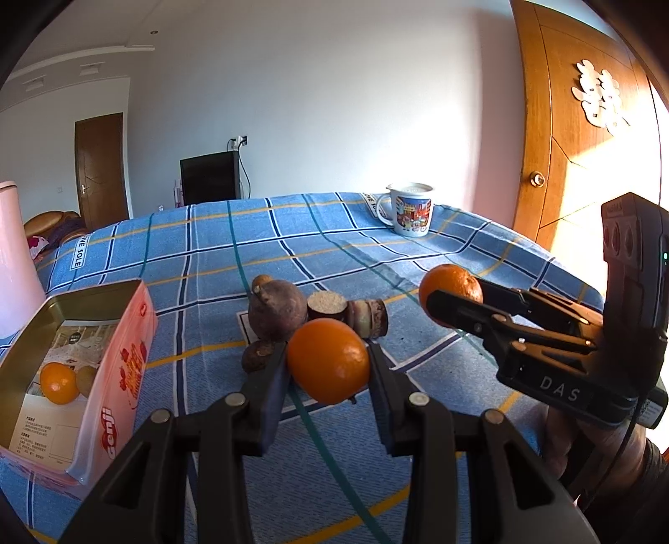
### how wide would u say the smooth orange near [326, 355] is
about 1.3 in

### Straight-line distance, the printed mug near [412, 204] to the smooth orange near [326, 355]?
about 16.5 in

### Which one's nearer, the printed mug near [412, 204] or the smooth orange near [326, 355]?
the smooth orange

